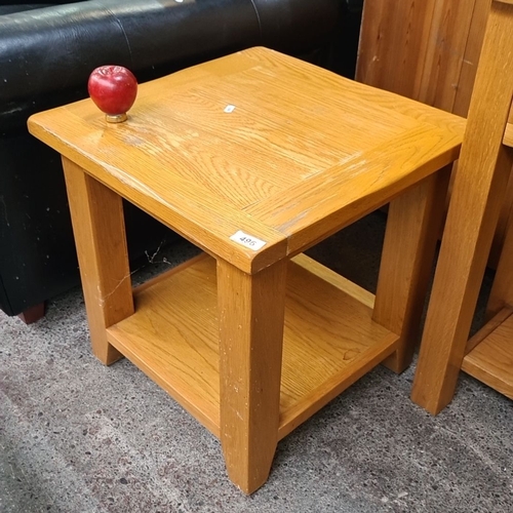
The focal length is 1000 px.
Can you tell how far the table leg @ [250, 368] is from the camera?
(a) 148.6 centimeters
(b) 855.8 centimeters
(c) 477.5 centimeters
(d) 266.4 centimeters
(a) 148.6 centimeters
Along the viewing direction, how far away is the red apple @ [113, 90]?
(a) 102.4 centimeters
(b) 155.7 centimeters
(b) 155.7 centimeters
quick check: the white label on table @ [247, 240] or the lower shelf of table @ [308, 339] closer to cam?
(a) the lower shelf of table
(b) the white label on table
(b) the white label on table
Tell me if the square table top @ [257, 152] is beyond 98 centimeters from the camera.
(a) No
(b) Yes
(b) Yes
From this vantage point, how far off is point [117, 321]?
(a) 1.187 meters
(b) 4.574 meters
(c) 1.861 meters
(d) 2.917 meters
(c) 1.861 meters
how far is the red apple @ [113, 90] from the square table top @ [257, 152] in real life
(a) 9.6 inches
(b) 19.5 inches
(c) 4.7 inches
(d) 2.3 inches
(a) 9.6 inches
